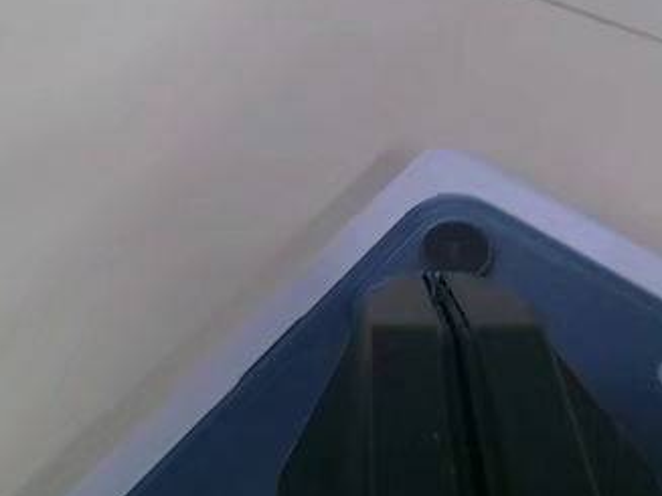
Looking through the camera, pixel [241, 225] is about 16 cm away.
Pixel [458, 282] lies at roughly 9 cm from the camera.
Pixel [102, 359] and pixel [632, 395] differ in depth, and the closer of them is pixel [632, 395].
